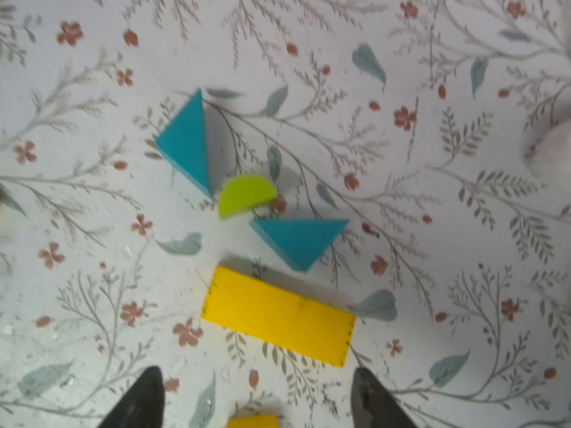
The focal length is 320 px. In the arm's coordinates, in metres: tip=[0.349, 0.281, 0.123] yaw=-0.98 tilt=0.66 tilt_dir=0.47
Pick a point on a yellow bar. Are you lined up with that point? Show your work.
Yellow bar: at (247, 306)
Where the gripper would land if lowered straight down: (245, 335)
Offset right in the image ≈ 0.002 m
Offset up in the image ≈ 0.016 m
Image right, in the arm's axes = (cos(yaw), sin(yaw)) = (cos(-0.98), sin(-0.98)) = (0.557, -0.830)
Image up, in the arm's axes = (-sin(yaw), cos(yaw)) = (0.830, 0.557)
Move = offset right · image right + offset up · image up = 0.002 · (0.557, -0.830) + 0.016 · (0.830, 0.557) = (0.014, 0.007) m
Target = tip + move = (0.349, 0.281) + (0.014, 0.007) = (0.363, 0.288) m
Length of the move = √(0.014² + 0.007²) = 0.016 m
Lined up (within 0.02 m)? 0.016 < 0.02, so yes
